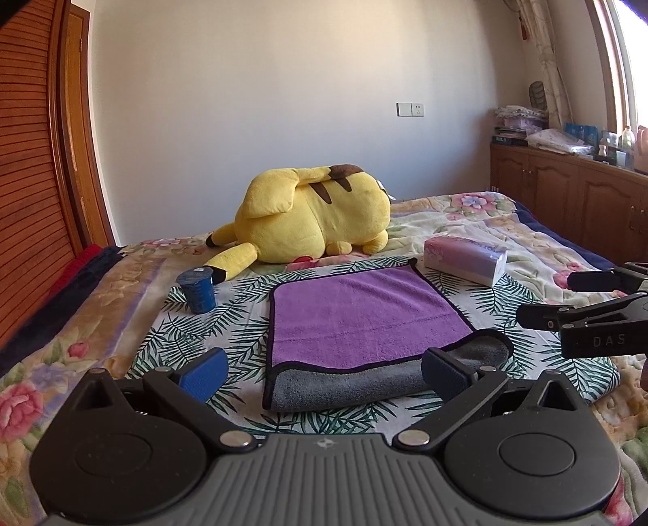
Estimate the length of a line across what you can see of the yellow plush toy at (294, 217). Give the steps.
Physical size: about 21.2 cm
Edge pixels: (285, 168), (302, 256)
Size in pixels = sqrt((302 - 285)^2 + (256 - 168)^2) = 90 px
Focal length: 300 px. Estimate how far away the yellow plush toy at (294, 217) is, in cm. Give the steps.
Depth = focal length * physical size / size in pixels = 300 * 21.2 / 90 = 70.7 cm
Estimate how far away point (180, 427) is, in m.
0.059
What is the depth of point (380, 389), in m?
0.300
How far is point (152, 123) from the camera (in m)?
1.335
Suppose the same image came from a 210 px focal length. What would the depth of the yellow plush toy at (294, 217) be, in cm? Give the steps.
Depth = focal length * physical size / size in pixels = 210 * 21.2 / 90 = 49.5 cm
